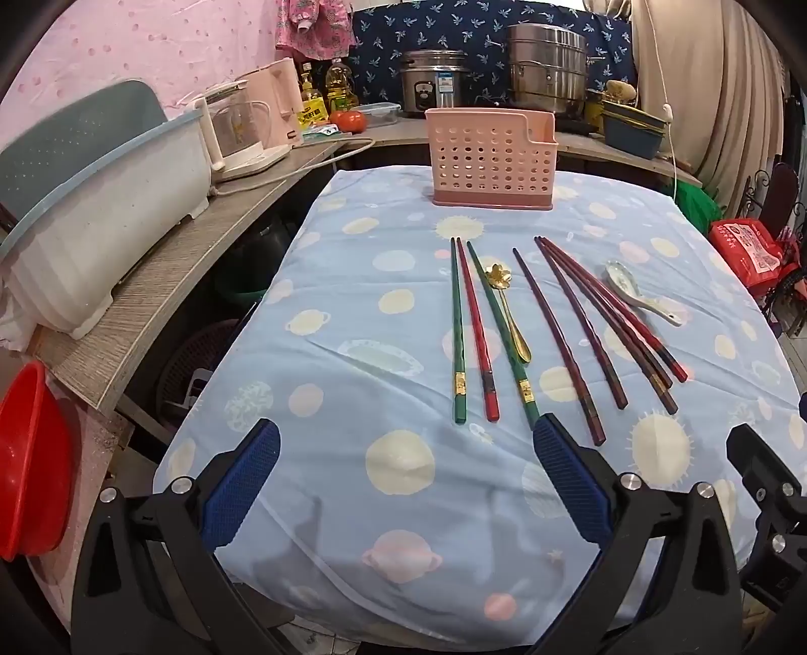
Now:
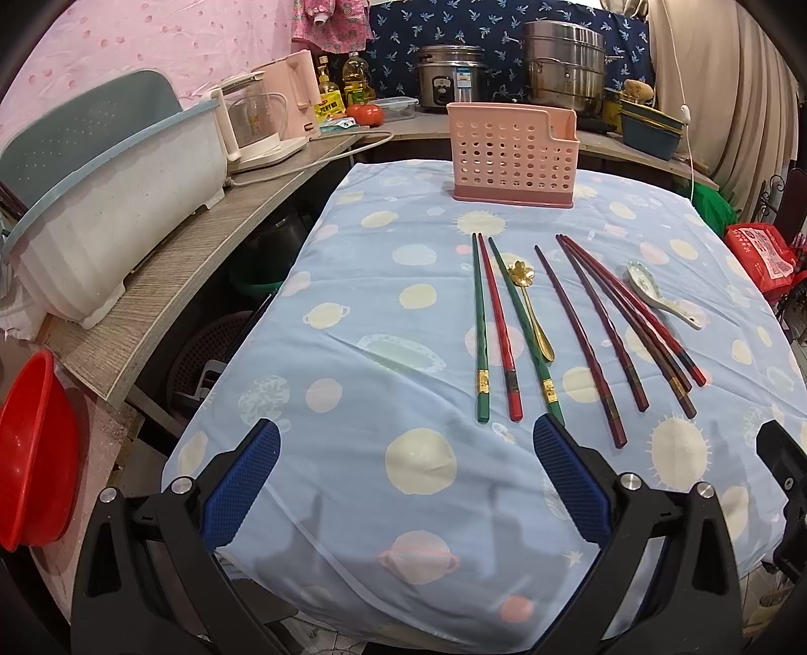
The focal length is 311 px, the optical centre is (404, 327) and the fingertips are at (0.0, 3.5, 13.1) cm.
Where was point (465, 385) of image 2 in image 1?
[442, 387]
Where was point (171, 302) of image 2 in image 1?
[158, 311]
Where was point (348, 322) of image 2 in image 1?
[329, 328]
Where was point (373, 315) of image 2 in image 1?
[354, 320]
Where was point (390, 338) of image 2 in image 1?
[370, 343]
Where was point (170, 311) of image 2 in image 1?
[157, 320]
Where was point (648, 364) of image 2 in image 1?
[627, 362]
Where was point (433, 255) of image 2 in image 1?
[412, 260]
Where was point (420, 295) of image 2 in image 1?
[399, 300]
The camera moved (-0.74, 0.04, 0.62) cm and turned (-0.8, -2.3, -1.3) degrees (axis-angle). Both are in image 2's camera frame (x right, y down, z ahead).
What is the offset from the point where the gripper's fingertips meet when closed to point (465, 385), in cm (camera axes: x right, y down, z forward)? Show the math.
In image 1: (442, 387)
Lens distortion: small
Without the rotation = (442, 387) rotated by (0.8, 2.3, 1.3) degrees = (453, 384)
Parallax in x = 453 - 465 = -12 px
Pixels from centre = 453 - 404 = 49 px
Depth = (focal length * move right - pixels from centre * move ahead) / parallax = (311 * (-0.74) - 49 * 0.62) / (-12) = (-230.14 - 30.38) / (-12) = -260.52 / (-12) = 21.7 cm
Right of the camera ~ 4.4 cm
Down from the camera ~ 4.2 cm
From the fingertips = (right, down, depth) - fingertips = (4.4, 4.2, 21.7) - (0.0, 3.5, 13.1) = (4.4, 0.7, 8.6) cm
If I closed now, would that point be between the fingertips? no
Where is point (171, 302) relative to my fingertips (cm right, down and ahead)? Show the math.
In image 1: (158, 311)
Lens distortion: too large to triangulate
Depth by eye ~ 24.3 cm
Right of the camera ~ -23.0 cm
Down from the camera ~ -2.4 cm
From the fingertips = (right, down, depth) - fingertips = (-23.0, -2.4, 24.3) - (0.0, 3.5, 13.1) = (-23.0, -5.9, 11.2) cm
If I closed now, would that point be between the fingertips? no
